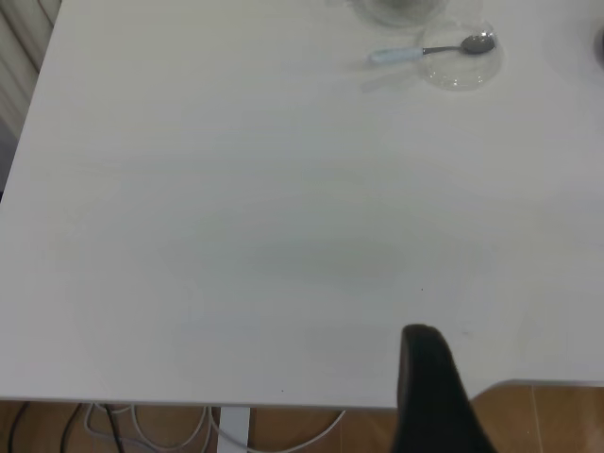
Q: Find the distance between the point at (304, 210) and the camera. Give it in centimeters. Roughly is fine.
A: The depth is 51 centimeters.
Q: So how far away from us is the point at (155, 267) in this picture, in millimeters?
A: About 496 millimeters from the camera.
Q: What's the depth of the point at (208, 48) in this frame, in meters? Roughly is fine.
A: Somewhere near 0.60 meters.
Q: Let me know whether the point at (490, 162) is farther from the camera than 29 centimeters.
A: yes
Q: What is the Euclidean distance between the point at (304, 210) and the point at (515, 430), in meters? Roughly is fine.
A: Around 0.85 meters, point to point.
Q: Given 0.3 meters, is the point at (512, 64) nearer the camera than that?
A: no
